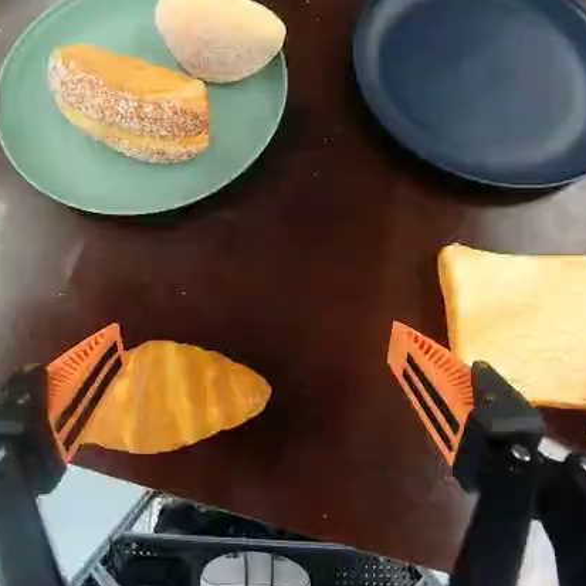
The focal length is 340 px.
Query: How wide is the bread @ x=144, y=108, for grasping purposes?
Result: about 6.8 cm
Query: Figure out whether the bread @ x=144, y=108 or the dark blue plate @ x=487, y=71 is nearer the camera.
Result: the bread
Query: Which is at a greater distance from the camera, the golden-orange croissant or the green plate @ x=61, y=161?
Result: the green plate
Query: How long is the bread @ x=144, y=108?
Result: about 12.5 cm
